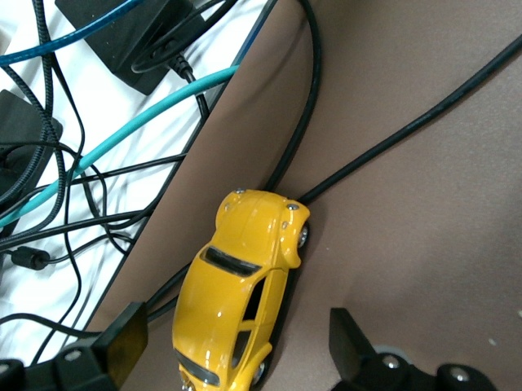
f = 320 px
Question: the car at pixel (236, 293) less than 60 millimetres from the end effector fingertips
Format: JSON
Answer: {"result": true}

